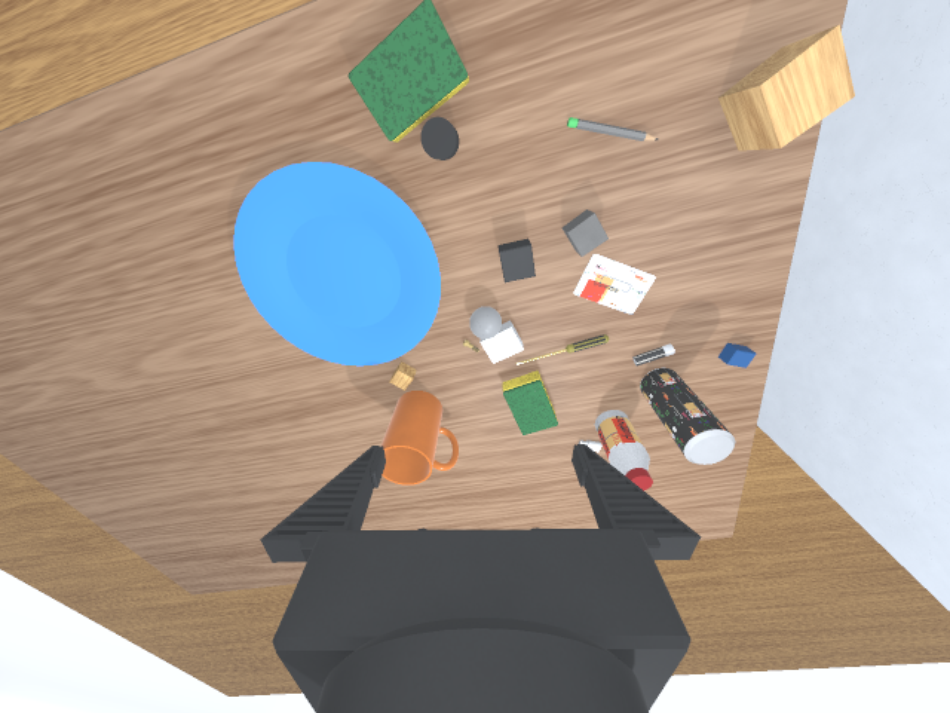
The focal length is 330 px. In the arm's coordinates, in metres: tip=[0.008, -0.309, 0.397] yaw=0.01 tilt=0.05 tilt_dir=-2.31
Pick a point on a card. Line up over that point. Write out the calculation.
Card: at (613, 284)
Where the gripper would land: (484, 270)
Error right in the picture ≈ 0.161 m
Error up in the picture ≈ -0.018 m
Picture right, in the arm's axes = (cos(yaw), sin(yaw)) = (cos(0.01), sin(0.01)) = (1.000, 0.010)
Picture up, in the arm's axes = (-sin(yaw), cos(yaw)) = (-0.010, 1.000)
Move = error right × picture right + error up × picture up = 0.161 × (1.000, 0.010) + (-0.018) × (-0.010, 1.000) = (0.161, -0.016) m
New position = tip + move = (0.008, -0.309) + (0.161, -0.016) = (0.169, -0.325) m
Distance to move = √(0.161² + (-0.016)²) = 0.162 m
Lined up before moving (within 0.02 m)? 0.162 ≥ 0.02, so no
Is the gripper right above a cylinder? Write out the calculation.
Cylinder: at (440, 138)
Where the gripper would land: (484, 270)
Error right in the picture ≈ -0.043 m
Error up in the picture ≈ 0.135 m
Picture right, in the arm's axes = (cos(yaw), sin(yaw)) = (cos(0.01), sin(0.01)) = (1.000, 0.010)
Picture up, in the arm's axes = (-sin(yaw), cos(yaw)) = (-0.010, 1.000)
Move = error right × picture right + error up × picture up = -0.043 × (1.000, 0.010) + 0.135 × (-0.010, 1.000) = (-0.044, 0.135) m
New position = tip + move = (0.008, -0.309) + (-0.044, 0.135) = (-0.036, -0.174) m
Distance to move = √((-0.044)² + 0.135²) = 0.142 m
Lined up (within 0.02 m)? 0.142 ≥ 0.02, so no
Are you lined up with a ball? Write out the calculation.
Ball: at (486, 323)
Where the gripper would land: (484, 270)
Error right in the picture ≈ 0.002 m
Error up in the picture ≈ -0.053 m
Picture right, in the arm's axes = (cos(yaw), sin(yaw)) = (cos(0.01), sin(0.01)) = (1.000, 0.010)
Picture up, in the arm's axes = (-sin(yaw), cos(yaw)) = (-0.010, 1.000)
Move = error right × picture right + error up × picture up = 0.002 × (1.000, 0.010) + (-0.053) × (-0.010, 1.000) = (0.003, -0.053) m
New position = tip + move = (0.008, -0.309) + (0.003, -0.053) = (0.011, -0.362) m
Distance to move = √(0.003² + (-0.053)²) = 0.053 m
Lined up (within 0.02 m)? 0.053 ≥ 0.02, so no
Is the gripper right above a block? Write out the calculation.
Block: at (517, 260)
Where the gripper would land: (484, 270)
Error right in the picture ≈ 0.036 m
Error up in the picture ≈ 0.021 m
Picture right, in the arm's axes = (cos(yaw), sin(yaw)) = (cos(0.01), sin(0.01)) = (1.000, 0.010)
Picture up, in the arm's axes = (-sin(yaw), cos(yaw)) = (-0.010, 1.000)
Move = error right × picture right + error up × picture up = 0.036 × (1.000, 0.010) + 0.021 × (-0.010, 1.000) = (0.036, 0.021) m
New position = tip + move = (0.008, -0.309) + (0.036, 0.021) = (0.044, -0.288) m
Distance to move = √(0.036² + 0.021²) = 0.042 m
Lined up (within 0.02 m)? 0.042 ≥ 0.02, so no
